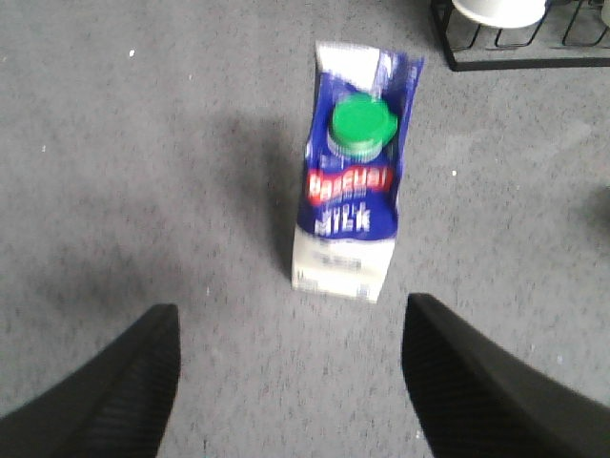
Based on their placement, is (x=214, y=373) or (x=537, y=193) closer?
(x=214, y=373)

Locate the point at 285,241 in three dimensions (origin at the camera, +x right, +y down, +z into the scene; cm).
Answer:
(-1.9, 3.2, 43.3)

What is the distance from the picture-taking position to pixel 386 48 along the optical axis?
1.901 ft

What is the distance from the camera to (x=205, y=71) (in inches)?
21.86

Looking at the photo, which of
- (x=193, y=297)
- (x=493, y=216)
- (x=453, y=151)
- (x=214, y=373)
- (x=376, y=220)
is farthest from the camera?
(x=453, y=151)

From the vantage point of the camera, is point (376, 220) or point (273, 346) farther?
point (273, 346)

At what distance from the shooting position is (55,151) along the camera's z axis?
0.491 m

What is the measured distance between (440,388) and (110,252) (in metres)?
0.396

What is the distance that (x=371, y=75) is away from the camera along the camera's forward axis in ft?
0.890

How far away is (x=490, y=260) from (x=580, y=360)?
10.4 cm

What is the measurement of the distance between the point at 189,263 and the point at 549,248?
0.330 meters

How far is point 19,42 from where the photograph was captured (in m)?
0.581

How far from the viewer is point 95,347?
15.15 inches

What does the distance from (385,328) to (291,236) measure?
0.388 feet

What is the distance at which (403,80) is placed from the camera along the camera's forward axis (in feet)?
0.876

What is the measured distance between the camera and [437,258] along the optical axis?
428mm

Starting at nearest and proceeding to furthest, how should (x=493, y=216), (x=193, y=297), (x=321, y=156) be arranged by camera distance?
1. (x=321, y=156)
2. (x=193, y=297)
3. (x=493, y=216)

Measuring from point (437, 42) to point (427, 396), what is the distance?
56.2 cm

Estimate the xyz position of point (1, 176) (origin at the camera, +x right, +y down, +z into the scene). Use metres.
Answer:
(-0.306, -0.031, 0.475)

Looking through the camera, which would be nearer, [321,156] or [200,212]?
[321,156]

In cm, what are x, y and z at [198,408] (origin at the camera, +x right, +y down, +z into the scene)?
(-8.2, 15.4, 36.0)

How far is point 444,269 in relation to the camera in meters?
0.422
